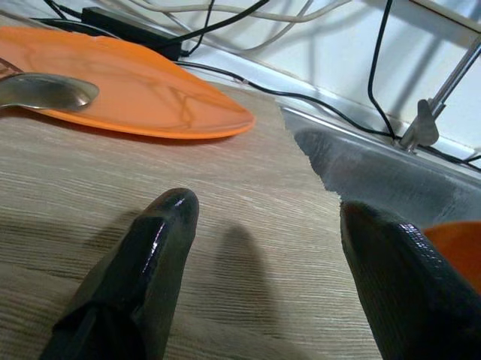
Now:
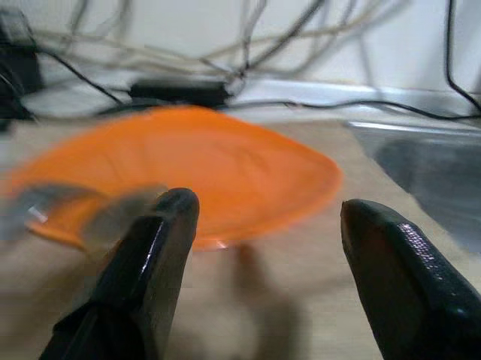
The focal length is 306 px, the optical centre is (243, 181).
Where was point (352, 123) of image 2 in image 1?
[286, 108]
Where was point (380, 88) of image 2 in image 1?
[319, 89]
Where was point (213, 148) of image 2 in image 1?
[151, 82]
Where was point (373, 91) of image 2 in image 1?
[312, 89]
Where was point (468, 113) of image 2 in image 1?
[381, 130]
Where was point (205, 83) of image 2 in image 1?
[163, 33]
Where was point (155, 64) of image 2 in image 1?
[117, 0]
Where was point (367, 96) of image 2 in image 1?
[306, 92]
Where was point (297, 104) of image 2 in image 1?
[244, 81]
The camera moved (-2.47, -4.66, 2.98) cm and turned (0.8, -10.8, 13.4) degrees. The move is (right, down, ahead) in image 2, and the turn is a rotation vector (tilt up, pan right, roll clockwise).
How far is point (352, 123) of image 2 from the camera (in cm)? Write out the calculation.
In image 1: (286, 108)
Lens distortion: small
With the camera's turn undone = (286, 108) rotated by (-0.8, 10.8, -13.4) degrees = (328, 95)
Disparity in y = 95 − 123 = -28 px
Pixels from centre = 95 − 181 = -86 px
Depth = (focal length × move down − pixels from centre × move ahead) ÷ disparity = (306 × (-4.66) − (-86) × 2.98) ÷ (-28) = (-1425.96 − (-256.28)) ÷ (-28) = -1169.68 ÷ (-28) = 41.8 cm
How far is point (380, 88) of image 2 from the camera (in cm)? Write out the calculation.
In image 1: (319, 89)
Lens distortion: small
With the camera's turn undone = (319, 89) rotated by (-0.8, 10.8, -13.4) degrees = (358, 65)
Disparity in y = 65 − 88 = -23 px
Pixels from centre = 65 − 181 = -116 px
Depth = (focal length × move down − pixels from centre × move ahead) ÷ disparity = (306 × (-4.66) − (-116) × 2.98) ÷ (-23) = (-1425.96 − (-345.68)) ÷ (-23) = -1080.28 ÷ (-23) = 47.0 cm
